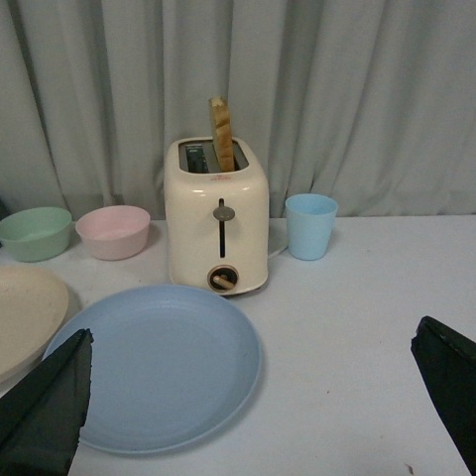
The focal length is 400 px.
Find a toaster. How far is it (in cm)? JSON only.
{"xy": [216, 208], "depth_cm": 44.5}
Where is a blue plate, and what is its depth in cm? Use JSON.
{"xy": [177, 352], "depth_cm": 43.8}
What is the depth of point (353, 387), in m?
0.399
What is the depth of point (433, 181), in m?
0.671
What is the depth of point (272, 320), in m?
0.487
